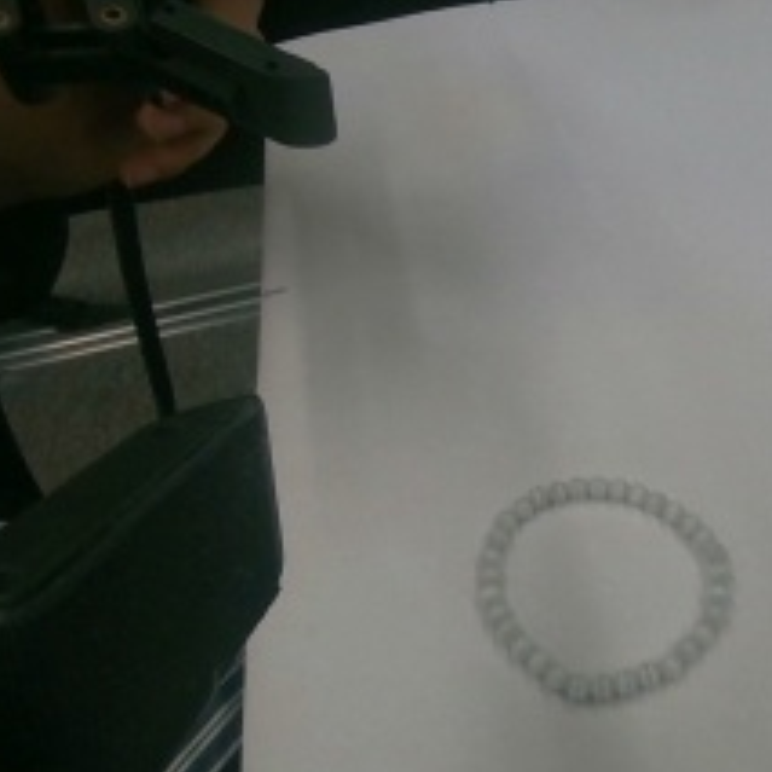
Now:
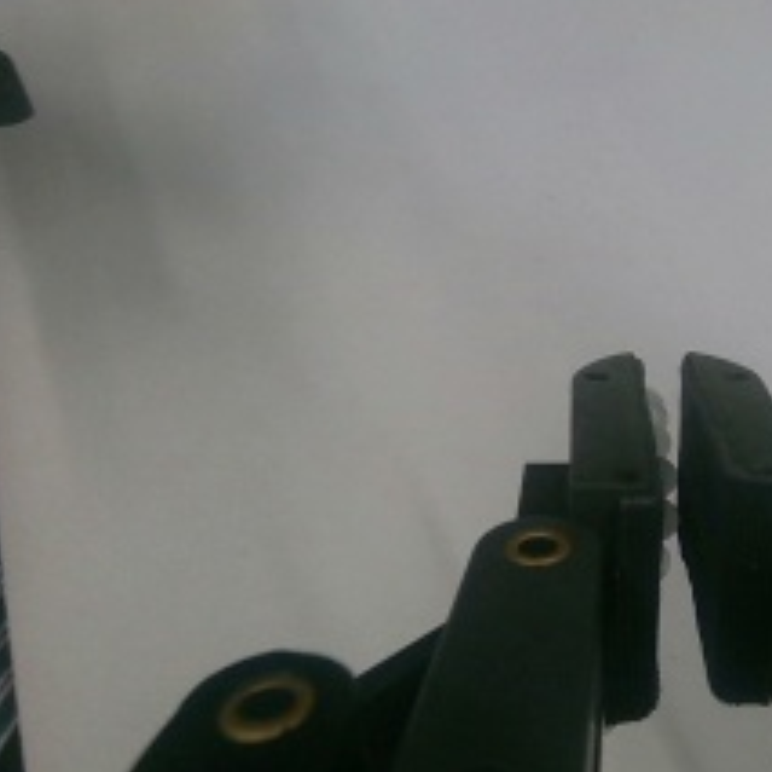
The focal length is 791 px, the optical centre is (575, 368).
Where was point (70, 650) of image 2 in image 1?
[293, 665]
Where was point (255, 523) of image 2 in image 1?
[478, 564]
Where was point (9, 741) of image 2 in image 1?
[221, 768]
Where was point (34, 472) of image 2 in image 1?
[285, 495]
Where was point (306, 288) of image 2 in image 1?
[543, 347]
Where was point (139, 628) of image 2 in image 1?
[358, 654]
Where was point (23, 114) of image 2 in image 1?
[330, 136]
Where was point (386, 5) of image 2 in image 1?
[631, 110]
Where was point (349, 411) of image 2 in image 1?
[578, 464]
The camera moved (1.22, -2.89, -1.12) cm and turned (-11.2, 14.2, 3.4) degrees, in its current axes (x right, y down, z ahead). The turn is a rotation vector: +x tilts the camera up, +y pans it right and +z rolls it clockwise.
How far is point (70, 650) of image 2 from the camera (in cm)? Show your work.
In image 1: (293, 665)
Lens distortion: small
With the camera's turn undone = (293, 665) rotated by (11.2, -14.2, -3.4) degrees = (86, 546)
Shift in y = 546 - 650 = -104 px
Pixels from centre = 546 - 368 = 178 px
Depth = (focal length * move down - pixels from centre * move ahead) / shift = (791 * (-2.89) - 178 * (-1.12)) / (-104) = (-2285.99 - (-199.36)) / (-104) = -2086.63 / (-104) = 20.1 cm
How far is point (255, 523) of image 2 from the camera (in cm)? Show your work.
In image 1: (478, 564)
Lens distortion: small
With the camera's turn undone = (478, 564) rotated by (11.2, -14.2, -3.4) degrees = (282, 423)
Shift in y = 423 - 523 = -100 px
Pixels from centre = 423 - 368 = 55 px
Depth = (focal length * move down - pixels from centre * move ahead) / shift = (791 * (-2.89) - 55 * (-1.12)) / (-100) = (-2285.99 - (-61.6)) / (-100) = -2224.39 / (-100) = 22.2 cm
